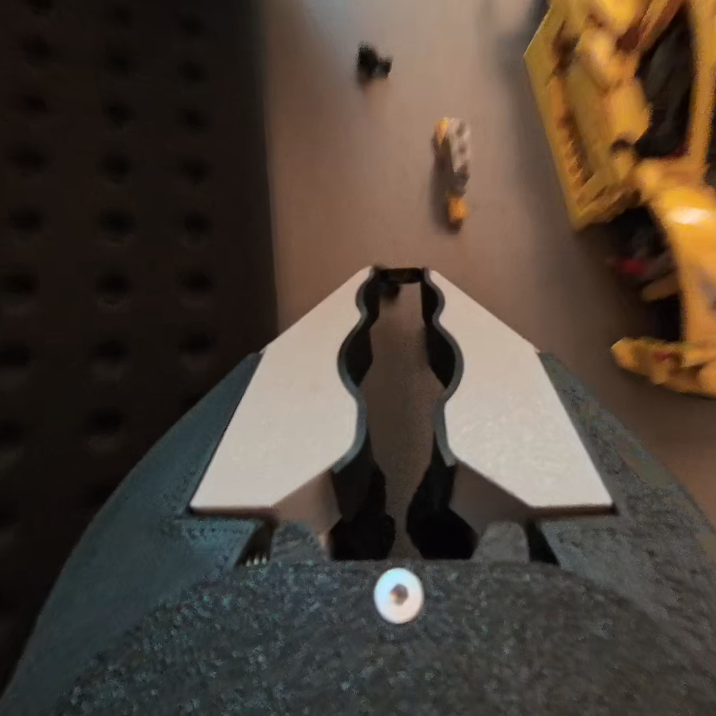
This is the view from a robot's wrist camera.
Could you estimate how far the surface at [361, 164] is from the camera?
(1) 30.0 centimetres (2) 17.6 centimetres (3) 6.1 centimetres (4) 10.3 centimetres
(2)
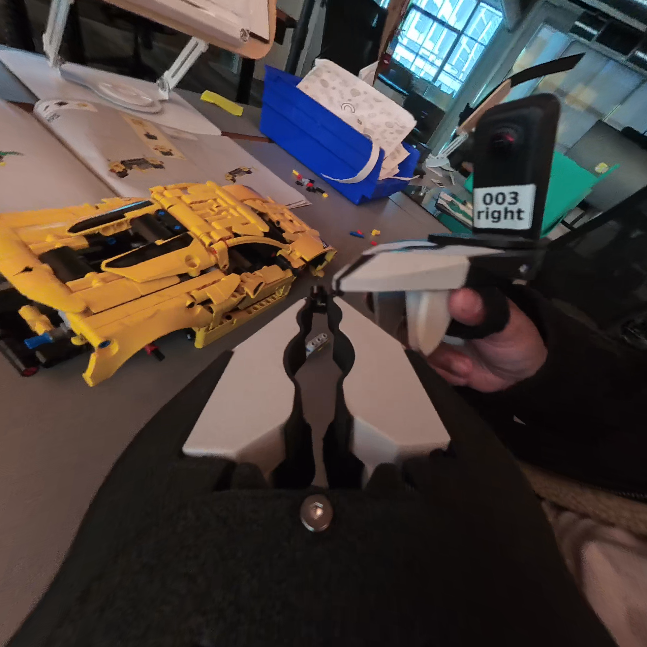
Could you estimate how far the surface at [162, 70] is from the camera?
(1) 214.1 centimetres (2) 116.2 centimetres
(1)
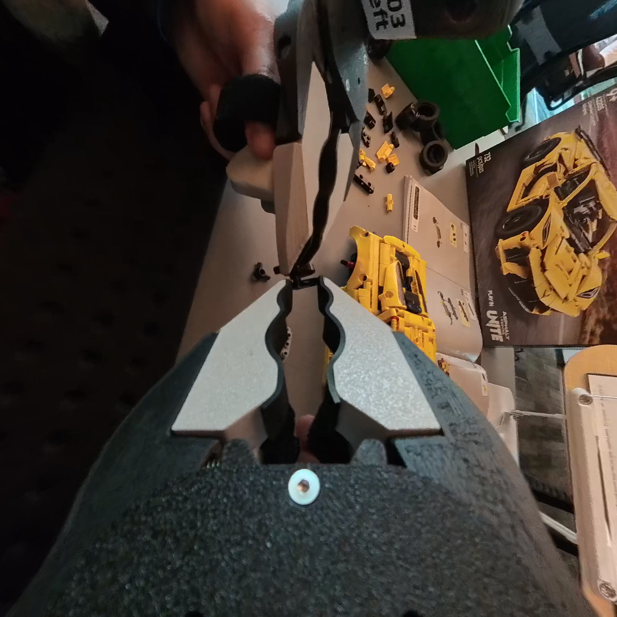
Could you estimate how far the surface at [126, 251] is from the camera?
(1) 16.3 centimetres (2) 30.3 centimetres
(1)
